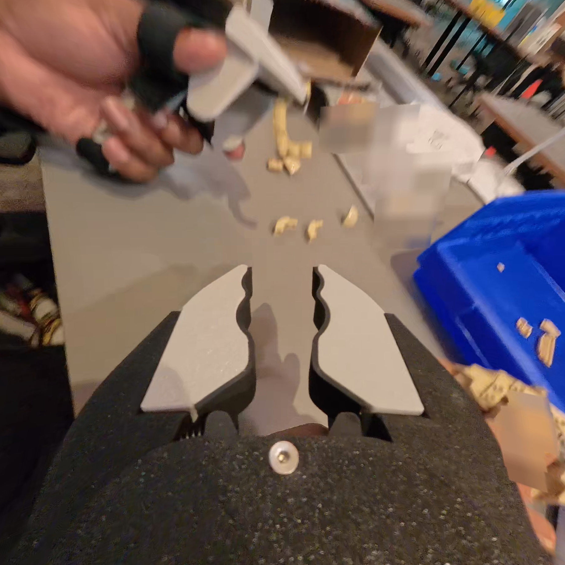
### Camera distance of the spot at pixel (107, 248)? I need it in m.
0.181m

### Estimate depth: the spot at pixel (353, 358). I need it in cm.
7.5cm

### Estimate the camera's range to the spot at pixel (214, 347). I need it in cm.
7.8cm

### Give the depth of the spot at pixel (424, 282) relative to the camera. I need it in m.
0.257m

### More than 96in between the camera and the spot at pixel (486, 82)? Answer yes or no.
yes

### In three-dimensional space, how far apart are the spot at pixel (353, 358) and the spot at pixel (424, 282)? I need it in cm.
22.3cm

